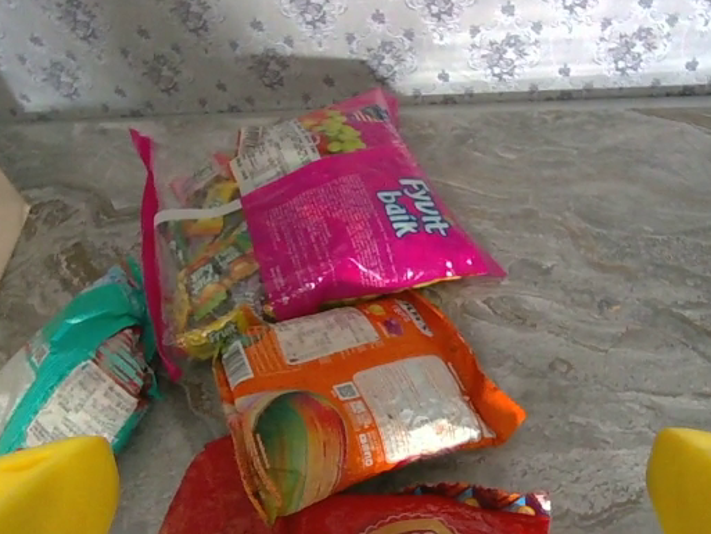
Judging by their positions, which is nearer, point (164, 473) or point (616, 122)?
point (164, 473)

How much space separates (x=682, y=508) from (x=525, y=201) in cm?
37.3

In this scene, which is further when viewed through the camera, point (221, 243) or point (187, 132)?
point (187, 132)

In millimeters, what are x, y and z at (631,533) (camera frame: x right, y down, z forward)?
(149, 144, 286)

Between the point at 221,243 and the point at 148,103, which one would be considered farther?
the point at 148,103

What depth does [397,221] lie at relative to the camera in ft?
1.232

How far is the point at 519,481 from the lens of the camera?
0.311 m

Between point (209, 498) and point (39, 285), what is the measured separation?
0.891 feet

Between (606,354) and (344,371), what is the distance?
173 mm

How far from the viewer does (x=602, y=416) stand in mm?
325

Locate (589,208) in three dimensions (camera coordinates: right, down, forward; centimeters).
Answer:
(18.6, -4.6, 42.1)

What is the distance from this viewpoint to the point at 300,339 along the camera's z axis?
33.4 cm

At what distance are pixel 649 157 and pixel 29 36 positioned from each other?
599 mm

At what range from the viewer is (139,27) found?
0.522m

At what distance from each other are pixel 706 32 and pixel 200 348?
49.8cm

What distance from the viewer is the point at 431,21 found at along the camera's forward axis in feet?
1.583

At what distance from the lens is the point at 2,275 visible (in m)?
0.442

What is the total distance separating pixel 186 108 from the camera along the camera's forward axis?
59.4 centimetres

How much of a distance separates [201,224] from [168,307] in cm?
7.1

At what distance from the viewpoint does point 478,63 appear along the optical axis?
509 mm

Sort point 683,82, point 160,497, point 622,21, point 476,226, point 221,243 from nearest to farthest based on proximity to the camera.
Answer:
1. point 160,497
2. point 221,243
3. point 476,226
4. point 622,21
5. point 683,82

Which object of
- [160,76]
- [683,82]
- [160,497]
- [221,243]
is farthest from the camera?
[160,76]

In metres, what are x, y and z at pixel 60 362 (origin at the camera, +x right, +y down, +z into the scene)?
(-0.183, 0.059, 0.343)
